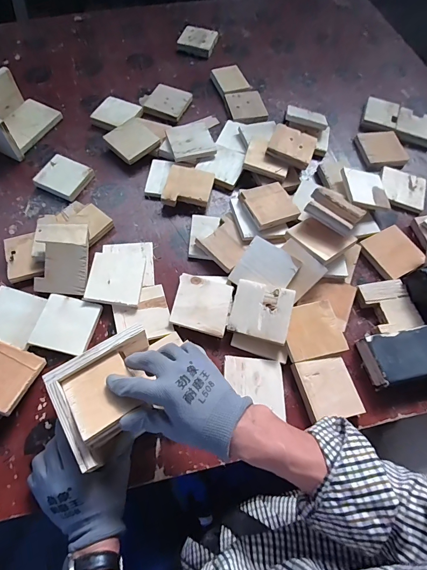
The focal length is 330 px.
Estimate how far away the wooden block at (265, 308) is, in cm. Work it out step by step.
Edge pixels: (232, 303), (290, 318)
Actual size: about 9.5 cm
Size in pixels = sqrt((290 - 232)^2 + (318 - 303)^2) = 60 px
Depth = focal length * actual size / size in pixels = 330 * 9.5 / 60 = 52.2 cm
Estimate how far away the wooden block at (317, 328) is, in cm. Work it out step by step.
Edge pixels: (286, 342), (343, 330)
Actual size: about 9.3 cm
Size in pixels = sqrt((343 - 286)^2 + (342 - 330)^2) = 58 px
Depth = focal length * actual size / size in pixels = 330 * 9.3 / 58 = 52.9 cm
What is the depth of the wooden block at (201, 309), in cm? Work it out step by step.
Edge pixels: (215, 276), (201, 332)
Actual size: about 9.7 cm
Size in pixels = sqrt((215 - 201)^2 + (332 - 276)^2) = 58 px
Depth = focal length * actual size / size in pixels = 330 * 9.7 / 58 = 55.2 cm
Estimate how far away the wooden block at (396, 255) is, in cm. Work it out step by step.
Edge pixels: (376, 233), (409, 273)
Actual size: about 9.5 cm
Size in pixels = sqrt((409 - 376)^2 + (273 - 233)^2) = 52 px
Depth = focal length * actual size / size in pixels = 330 * 9.5 / 52 = 60.3 cm
